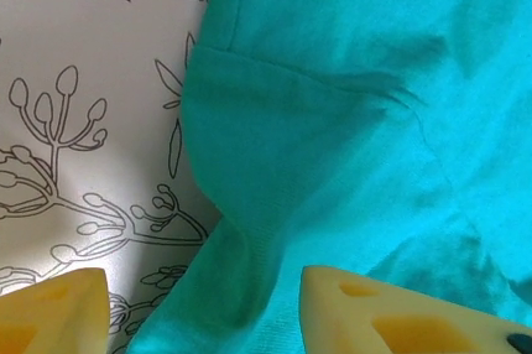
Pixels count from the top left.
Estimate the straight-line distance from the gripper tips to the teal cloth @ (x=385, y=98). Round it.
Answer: 0.06m
